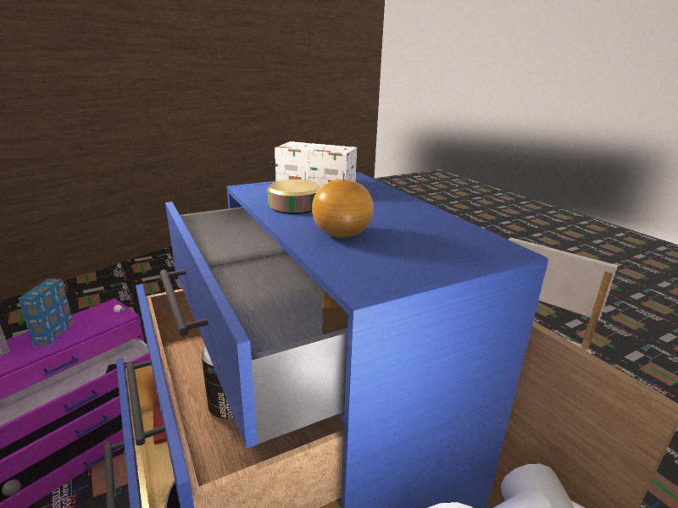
Determine the additional camera distance of the spot at (517, 416) over the box near (315, 162).
About 273 mm
Determine the additional camera distance of the spot at (574, 439) over the can near (291, 196).
About 224 mm
Determine the additional camera distance of the spot at (34, 312) over the spot at (530, 492).
About 1056 mm
Determine the additional camera distance of the spot at (403, 489) over the spot at (352, 311).
About 166 mm
how about the spot at (383, 475), is it farther than 980 mm from the camera
(yes/no)
No
In the actual world, the can near (291, 196) is how far from the box near (315, 162)?
About 102 mm
